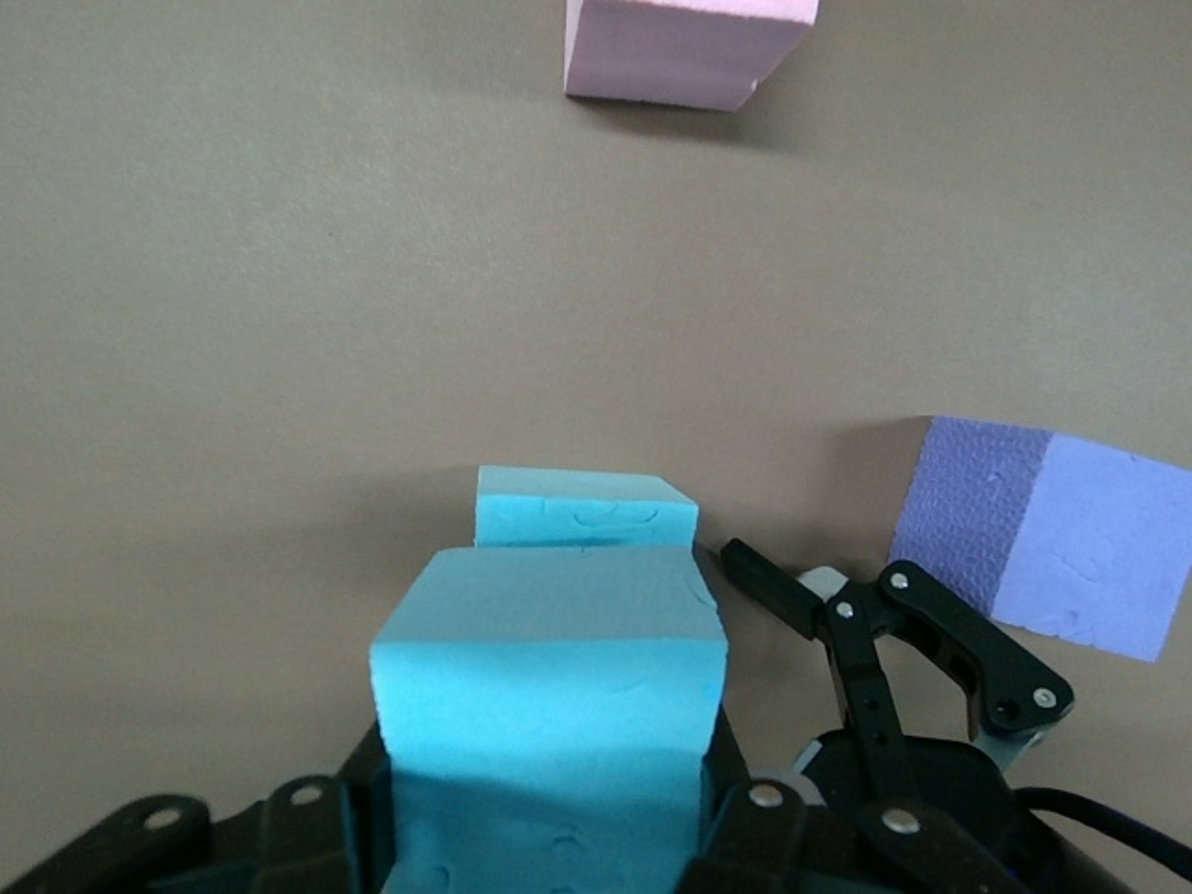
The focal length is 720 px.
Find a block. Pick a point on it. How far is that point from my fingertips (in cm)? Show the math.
Where the fingertips would meet: at (556, 727), depth ~ 16.4 cm
Block: at (1062, 531), depth ~ 21.0 cm
Ahead = object depth - fingertip depth = 21.0 - 16.4 = 4.6 cm
Right of the fingertips ~ 14.5 cm
Down from the fingertips ~ -4.0 cm
Distance = sqrt(ahead**2 + right**2 + down**2) = sqrt(4.6**2 + 14.5**2 + (-4.0)**2) = 15.7 cm
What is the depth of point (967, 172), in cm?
25.5
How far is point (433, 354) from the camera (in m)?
0.239
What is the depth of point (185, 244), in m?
0.225
